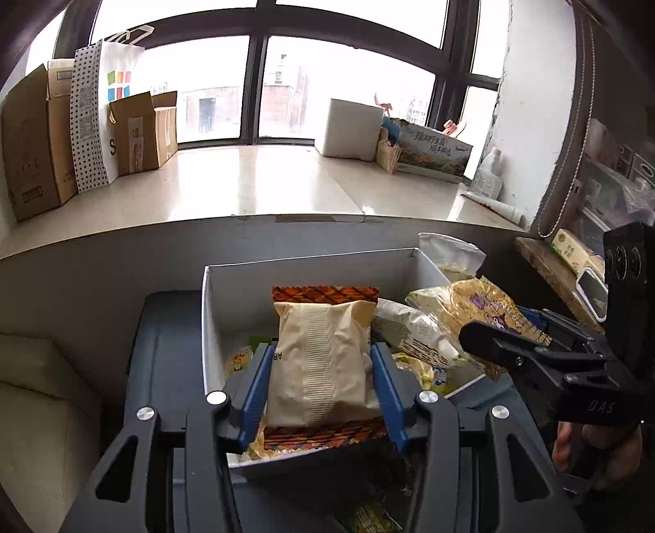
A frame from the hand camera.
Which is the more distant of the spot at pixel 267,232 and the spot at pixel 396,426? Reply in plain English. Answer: The spot at pixel 267,232 is deeper.
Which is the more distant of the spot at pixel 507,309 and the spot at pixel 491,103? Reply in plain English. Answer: The spot at pixel 491,103 is deeper.
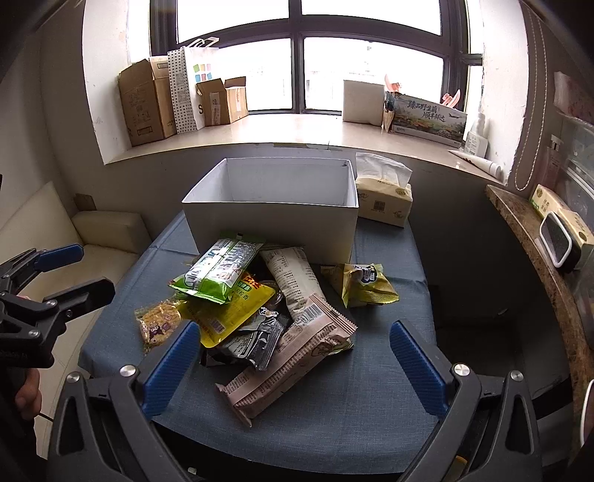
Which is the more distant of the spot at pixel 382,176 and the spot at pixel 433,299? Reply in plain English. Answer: The spot at pixel 433,299 is deeper.
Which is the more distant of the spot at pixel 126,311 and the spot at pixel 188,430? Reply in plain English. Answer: The spot at pixel 126,311 is deeper.
